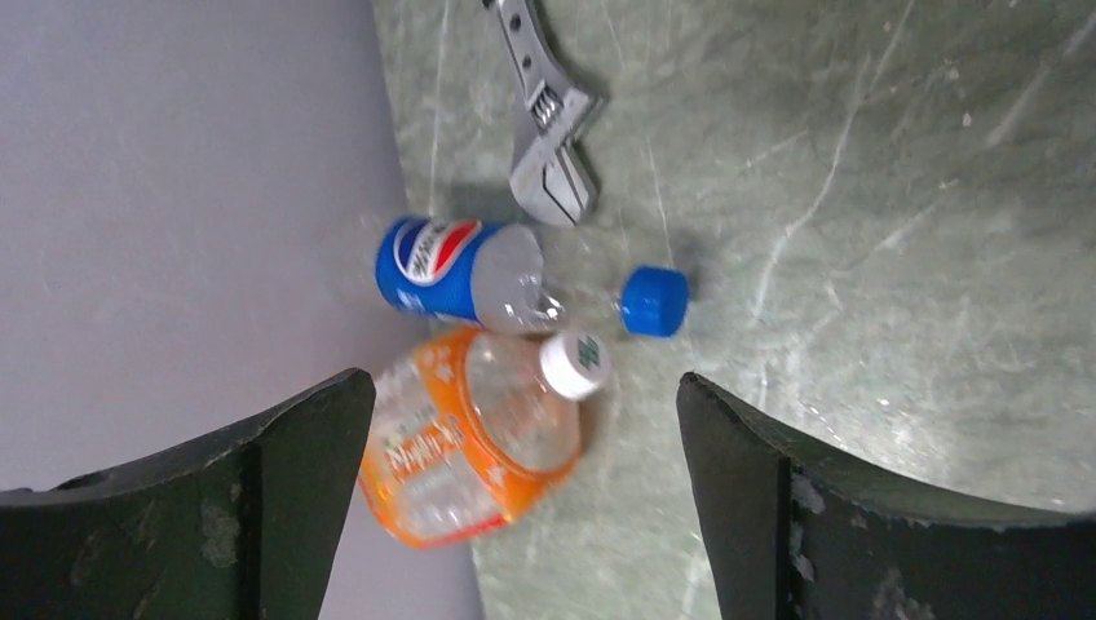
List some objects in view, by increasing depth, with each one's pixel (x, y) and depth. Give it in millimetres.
clear Pepsi bottle: [500, 278]; 264 mm
orange labeled plastic bottle: [469, 429]; 267 mm
metal adjustable wrench: [548, 178]; 280 mm

